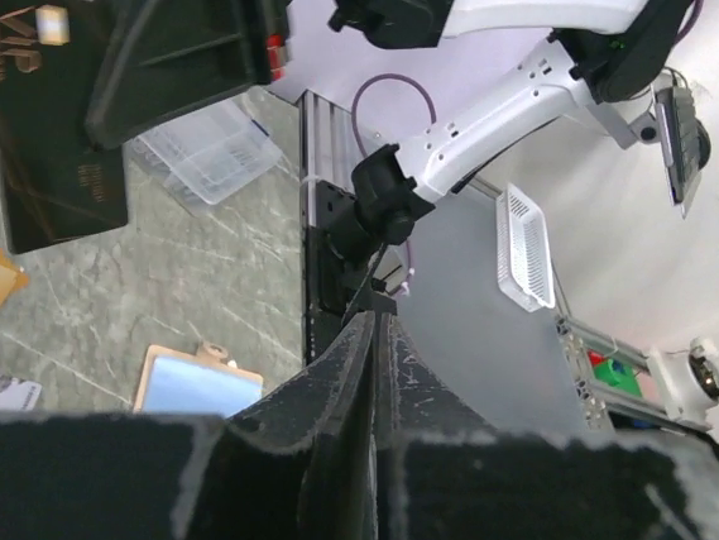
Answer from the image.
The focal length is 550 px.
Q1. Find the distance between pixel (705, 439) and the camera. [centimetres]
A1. 101.0 cm

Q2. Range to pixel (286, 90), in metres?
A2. 0.831 m

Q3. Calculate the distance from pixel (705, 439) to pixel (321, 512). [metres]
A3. 1.203 m

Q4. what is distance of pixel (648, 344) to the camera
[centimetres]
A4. 235.2 cm

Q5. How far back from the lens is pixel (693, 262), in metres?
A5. 1.771 m

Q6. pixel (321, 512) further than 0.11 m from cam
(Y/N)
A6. N

